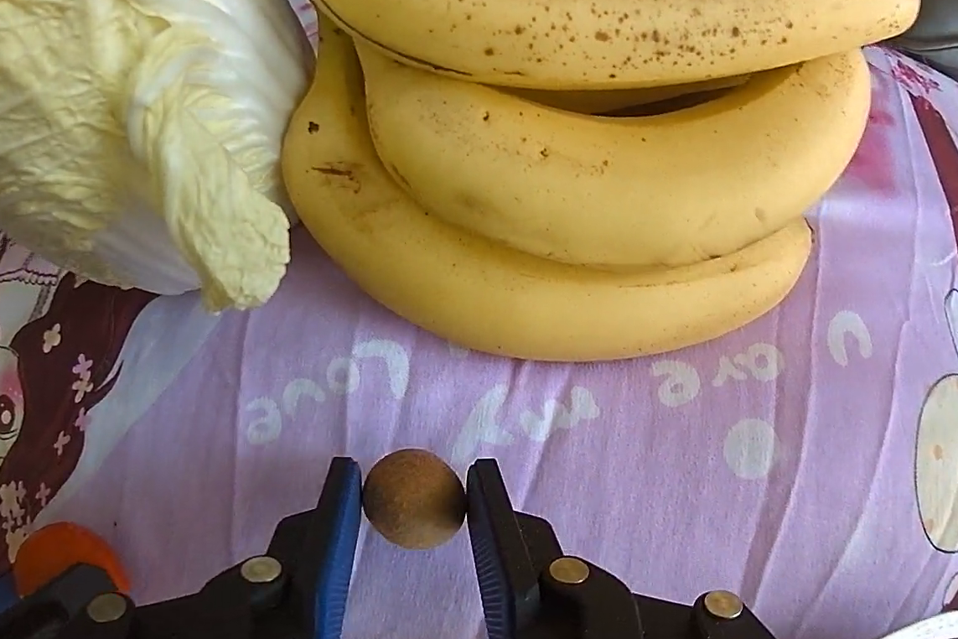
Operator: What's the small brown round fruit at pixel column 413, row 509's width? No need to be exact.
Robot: 26 mm
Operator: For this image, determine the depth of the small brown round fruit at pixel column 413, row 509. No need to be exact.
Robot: 115 mm
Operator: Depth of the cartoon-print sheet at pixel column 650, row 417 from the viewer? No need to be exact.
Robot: 138 mm
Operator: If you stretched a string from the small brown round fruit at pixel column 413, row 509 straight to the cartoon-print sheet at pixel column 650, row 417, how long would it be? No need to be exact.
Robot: 75 mm
